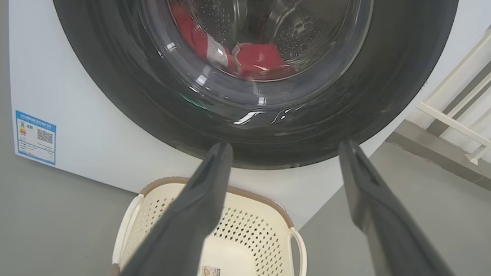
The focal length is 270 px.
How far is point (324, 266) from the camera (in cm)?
71.0
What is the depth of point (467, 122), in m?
1.71
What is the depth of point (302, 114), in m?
0.43
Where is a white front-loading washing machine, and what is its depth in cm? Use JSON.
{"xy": [246, 27], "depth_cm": 47.2}
